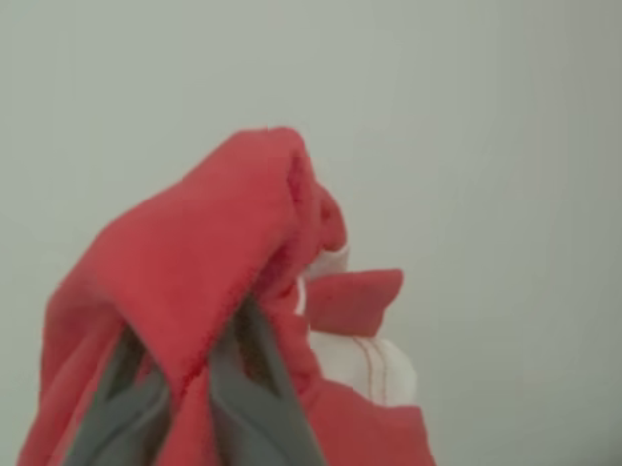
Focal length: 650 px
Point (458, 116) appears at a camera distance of 50.3 cm.
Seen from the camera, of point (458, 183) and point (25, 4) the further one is point (458, 183).
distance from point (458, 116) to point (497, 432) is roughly 27.5 cm
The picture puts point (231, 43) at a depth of 41.7 cm.
